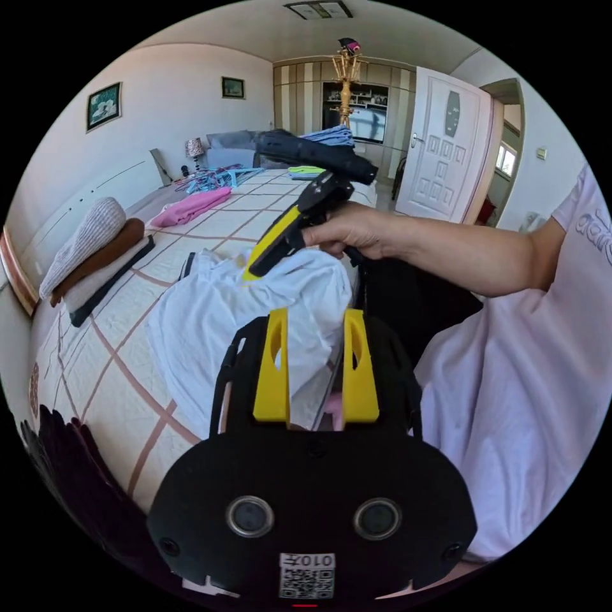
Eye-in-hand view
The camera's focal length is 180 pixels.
What depth does the camera see the point at (372, 296) at in millimeters? Tell me briefly. The z-distance from the camera to the point at (372, 296) is 403 millimetres.
What depth does the camera see the point at (280, 441) at in millimeters? Tell me briefly. The z-distance from the camera to the point at (280, 441) is 48 millimetres.
What depth does the camera see the point at (310, 174) at in millimeters? Tell me briefly. The z-distance from the camera to the point at (310, 174) is 839 millimetres.
What depth does the camera see the point at (152, 252) at in millimeters? Tell me briefly. The z-distance from the camera to the point at (152, 252) is 438 millimetres.
What depth does the camera see the point at (366, 301) at in millimeters? Tell me briefly. The z-distance from the camera to the point at (366, 301) is 411 millimetres.
What depth does the camera see the point at (190, 215) at in millimeters? Tell me briefly. The z-distance from the camera to the point at (190, 215) is 556 millimetres.
